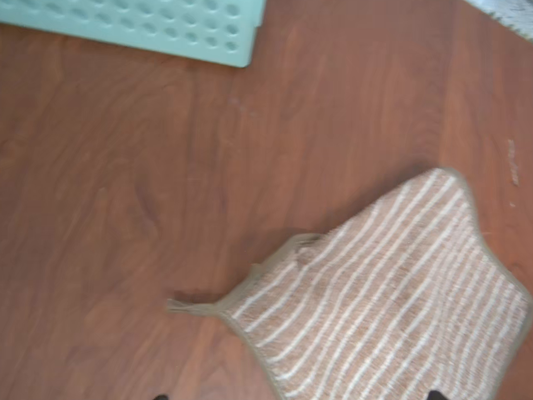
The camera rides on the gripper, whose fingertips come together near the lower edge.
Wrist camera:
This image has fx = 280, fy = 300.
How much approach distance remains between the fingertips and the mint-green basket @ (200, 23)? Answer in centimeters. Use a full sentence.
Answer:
The approach depth from the fingertips to the mint-green basket is about 18.9 cm.
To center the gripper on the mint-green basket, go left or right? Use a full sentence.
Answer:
To reach the mint-green basket, the hand has to go left.
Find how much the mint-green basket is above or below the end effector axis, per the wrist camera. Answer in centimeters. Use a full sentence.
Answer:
Measured in the wrist cam image, the mint-green basket's vertical distance from the end effector's aim line is 13.0 cm up.
